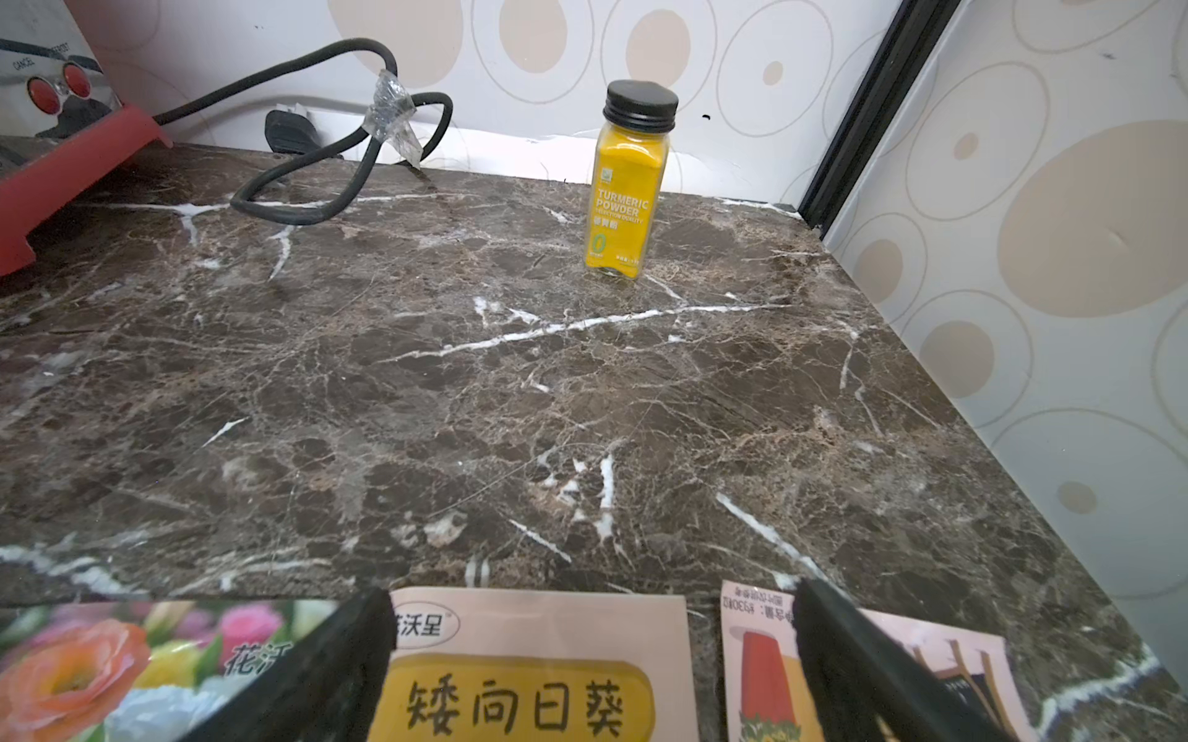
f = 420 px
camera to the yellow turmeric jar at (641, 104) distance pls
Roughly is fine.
I'd estimate 23 cm.

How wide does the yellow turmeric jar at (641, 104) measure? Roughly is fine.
Maybe 4 cm.

